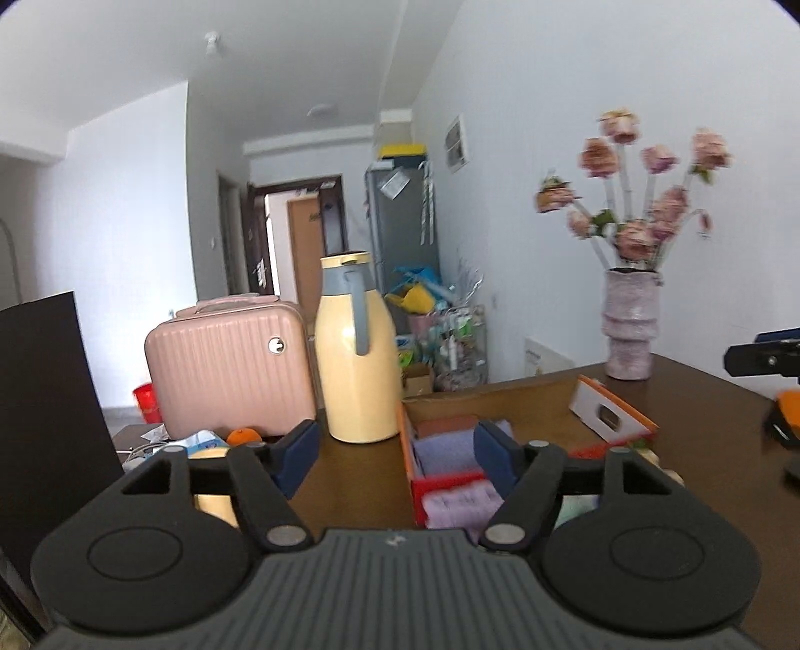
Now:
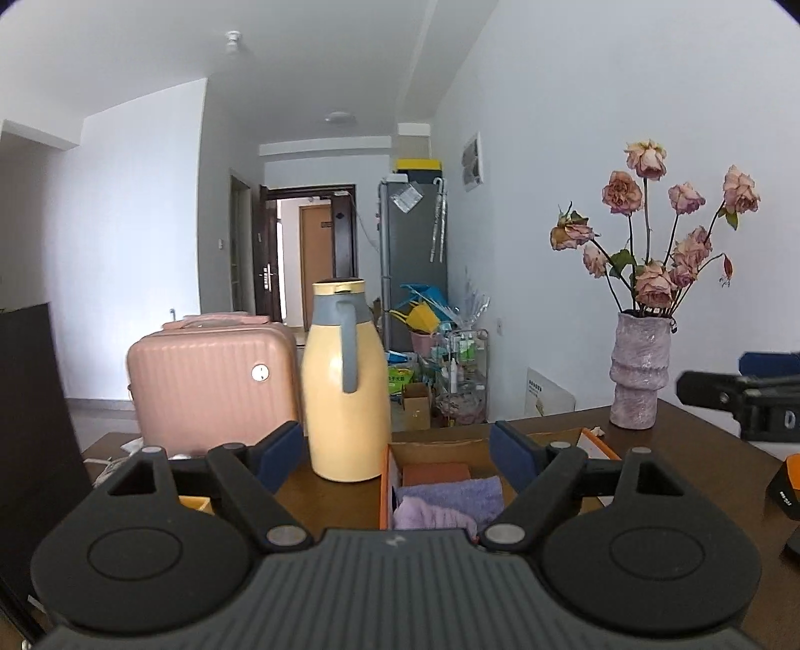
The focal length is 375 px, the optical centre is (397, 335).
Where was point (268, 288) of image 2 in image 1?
[262, 283]
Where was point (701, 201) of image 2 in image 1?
[675, 160]
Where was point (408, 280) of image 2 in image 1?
[401, 263]
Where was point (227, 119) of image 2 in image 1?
[210, 120]
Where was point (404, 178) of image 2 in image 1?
[389, 165]
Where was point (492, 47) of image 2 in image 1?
[468, 31]
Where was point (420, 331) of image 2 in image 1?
[416, 313]
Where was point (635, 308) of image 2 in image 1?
[622, 265]
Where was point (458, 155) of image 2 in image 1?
[442, 138]
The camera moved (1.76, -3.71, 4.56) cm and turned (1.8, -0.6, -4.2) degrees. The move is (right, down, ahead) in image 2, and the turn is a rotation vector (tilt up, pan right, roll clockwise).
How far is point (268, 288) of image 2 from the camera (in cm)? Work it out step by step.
Match in image 1: (262, 283)
Lens distortion: small
With the camera's turn undone = (262, 283) rotated by (-1.8, 0.6, 4.2) degrees = (271, 286)
Parallax in x = 271 - 268 = 3 px, too small to triangulate
Depth by eye ≈ 414.4 cm
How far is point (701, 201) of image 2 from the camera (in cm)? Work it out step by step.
Match in image 1: (675, 160)
Lens distortion: too large to triangulate
Depth by eye ≈ 41.3 cm
